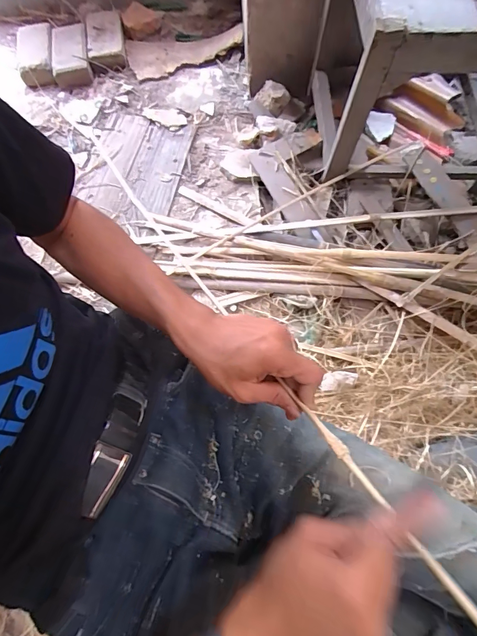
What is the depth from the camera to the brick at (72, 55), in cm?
124.8
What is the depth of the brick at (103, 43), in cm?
124.4
